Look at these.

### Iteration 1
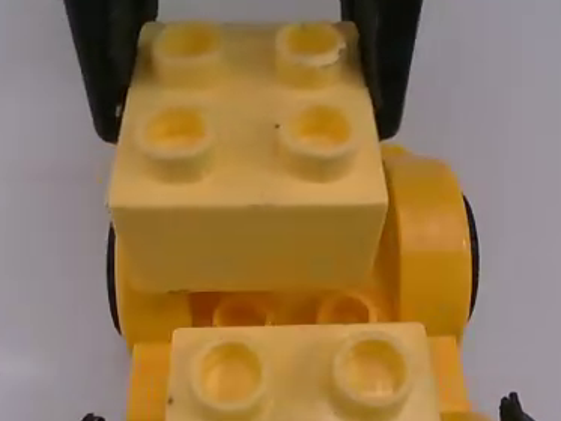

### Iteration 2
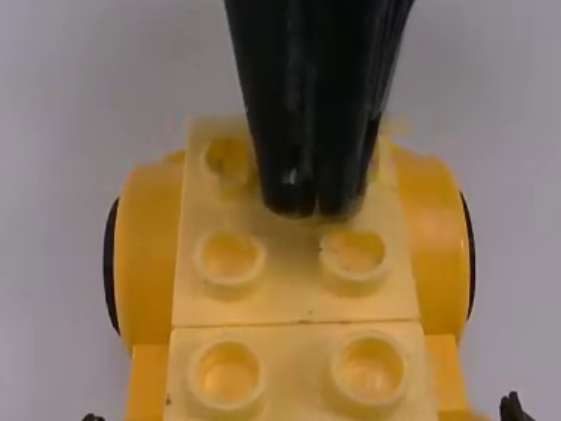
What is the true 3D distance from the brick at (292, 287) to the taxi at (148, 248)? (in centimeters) 2.6
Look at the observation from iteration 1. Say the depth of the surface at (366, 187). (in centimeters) 7.2
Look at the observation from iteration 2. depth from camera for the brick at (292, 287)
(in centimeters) 7.7
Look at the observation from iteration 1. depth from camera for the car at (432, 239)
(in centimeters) 9.2
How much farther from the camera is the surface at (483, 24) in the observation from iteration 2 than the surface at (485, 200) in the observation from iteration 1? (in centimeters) 3.5
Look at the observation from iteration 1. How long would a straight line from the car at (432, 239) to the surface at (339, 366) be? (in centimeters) 3.0
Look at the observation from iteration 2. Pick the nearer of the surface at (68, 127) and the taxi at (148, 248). taxi at (148, 248)
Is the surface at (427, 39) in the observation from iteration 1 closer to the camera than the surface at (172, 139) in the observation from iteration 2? no
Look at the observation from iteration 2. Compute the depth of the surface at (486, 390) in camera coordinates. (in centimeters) 10.8
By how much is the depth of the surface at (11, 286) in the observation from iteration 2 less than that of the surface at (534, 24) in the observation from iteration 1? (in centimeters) 5.3
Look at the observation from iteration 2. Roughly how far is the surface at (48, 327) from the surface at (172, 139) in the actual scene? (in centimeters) 5.4
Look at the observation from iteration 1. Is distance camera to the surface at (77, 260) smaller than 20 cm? yes
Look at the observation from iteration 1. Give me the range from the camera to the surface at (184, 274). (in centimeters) 7.9
